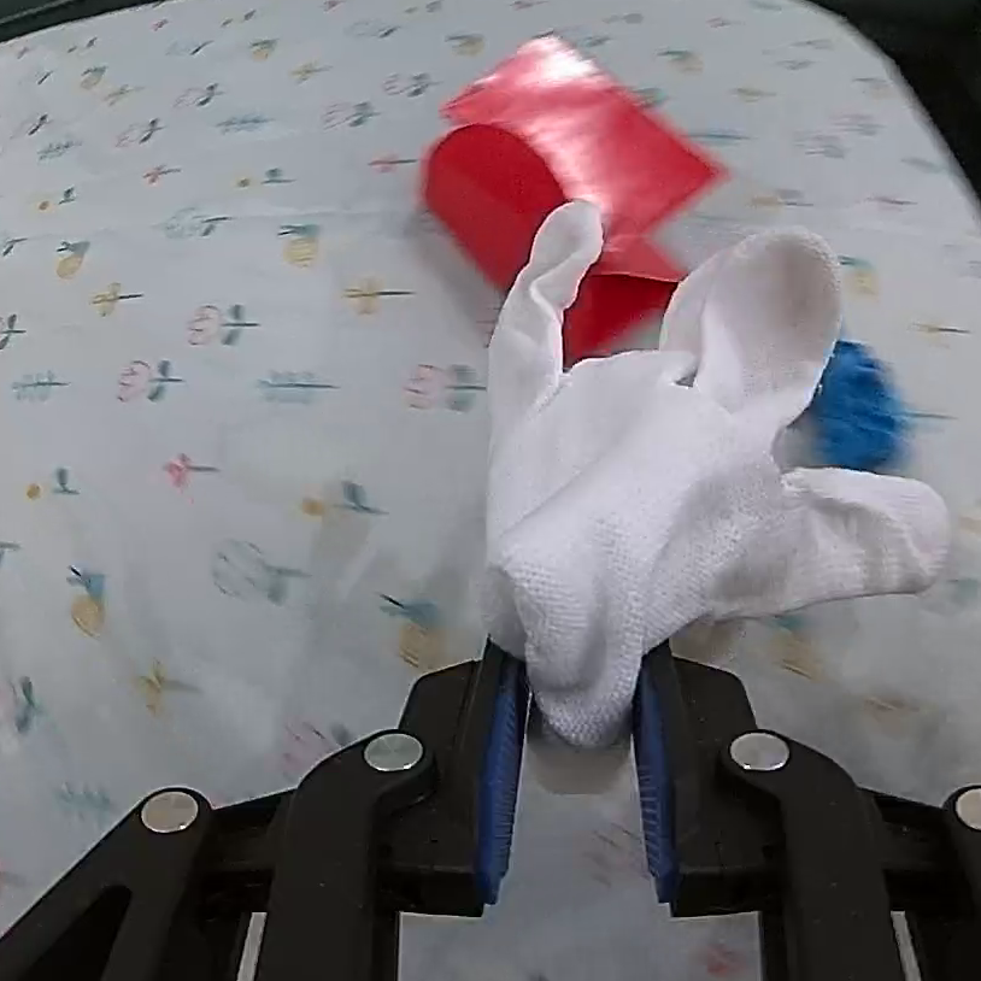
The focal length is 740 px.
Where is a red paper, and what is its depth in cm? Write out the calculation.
Location: (548, 133)
Opposite edges: (487, 276), (647, 113)
Size in pixels = sqrt((647 - 487)**2 + (276 - 113)**2) = 228 px
Physical size ~ 7.0 cm
Depth = focal length * physical size / size in pixels = 740 * 7.0 / 228 = 22.7 cm
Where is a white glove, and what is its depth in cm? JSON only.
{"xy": [642, 507], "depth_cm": 9.6}
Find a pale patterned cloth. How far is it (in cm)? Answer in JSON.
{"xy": [46, 464], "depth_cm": 18.9}
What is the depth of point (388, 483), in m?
0.198
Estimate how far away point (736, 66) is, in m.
0.308
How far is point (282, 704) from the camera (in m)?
0.165
